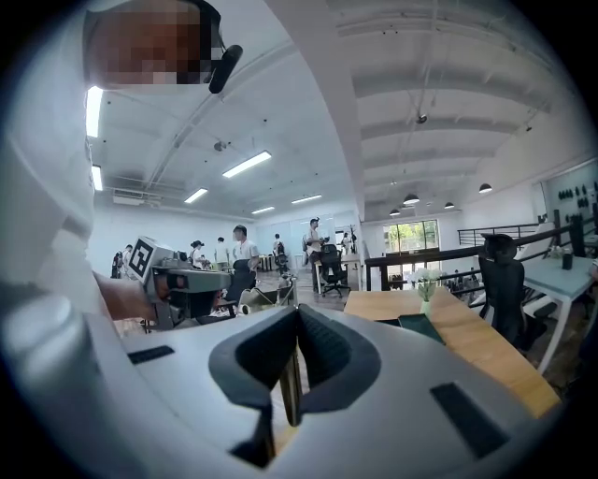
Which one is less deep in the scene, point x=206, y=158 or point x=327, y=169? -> Point x=206, y=158 is closer.
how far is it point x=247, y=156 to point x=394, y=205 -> Around 6.83 m.
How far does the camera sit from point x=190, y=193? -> It's roughly 4.29 m from the lens.
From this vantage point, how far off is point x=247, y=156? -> Roughly 3.32 m.
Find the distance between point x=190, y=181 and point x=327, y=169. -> That's roughly 4.63 m.
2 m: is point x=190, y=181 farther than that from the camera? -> Yes.
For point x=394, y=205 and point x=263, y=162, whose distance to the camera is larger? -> That would be point x=394, y=205.
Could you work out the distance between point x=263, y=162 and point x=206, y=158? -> I get 1.56 m.
